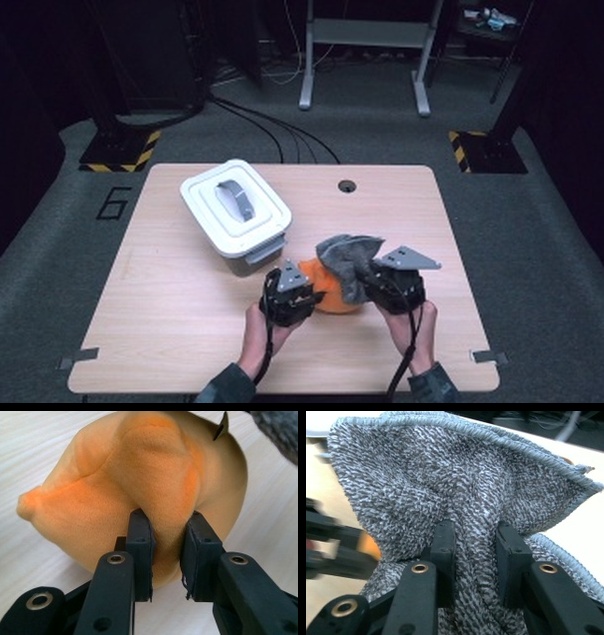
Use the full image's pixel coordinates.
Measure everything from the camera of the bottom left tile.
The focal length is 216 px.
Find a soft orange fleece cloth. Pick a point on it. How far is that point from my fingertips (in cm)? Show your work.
Where the fingertips would meet: pixel (164, 529), depth ≈ 11.4 cm
Soft orange fleece cloth: pixel (144, 481), depth ≈ 9.2 cm
Ahead = object depth - fingertip depth = 9.2 - 11.4 = -2.2 cm
Right of the fingertips ≈ -1.0 cm
Down from the fingertips ≈ -2.2 cm
Total distance = sqrt(ahead^2 + right^2 + down^2) = sqrt((-2.2)^2 + (-1.0)^2 + (-2.2)^2) = 3.3 cm
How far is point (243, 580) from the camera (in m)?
0.062
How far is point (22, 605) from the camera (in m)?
0.056
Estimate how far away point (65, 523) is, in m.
0.111
